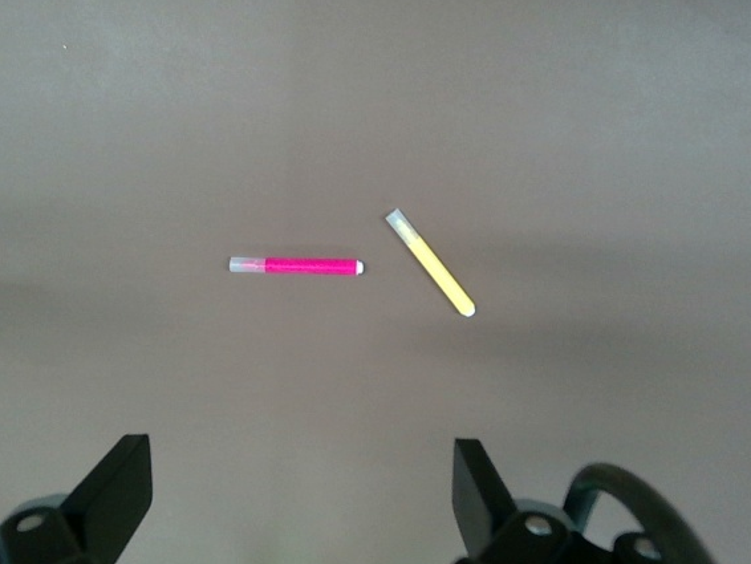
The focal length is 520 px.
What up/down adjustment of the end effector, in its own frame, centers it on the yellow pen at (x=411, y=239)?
Up by 4.2 cm
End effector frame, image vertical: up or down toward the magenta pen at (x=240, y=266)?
Up
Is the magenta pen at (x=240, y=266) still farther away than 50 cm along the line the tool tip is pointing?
No
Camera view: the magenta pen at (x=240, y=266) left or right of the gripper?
Left
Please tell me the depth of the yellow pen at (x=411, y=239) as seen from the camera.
Approx. 50.1 cm
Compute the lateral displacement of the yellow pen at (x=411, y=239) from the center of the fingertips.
Right by 8.4 cm
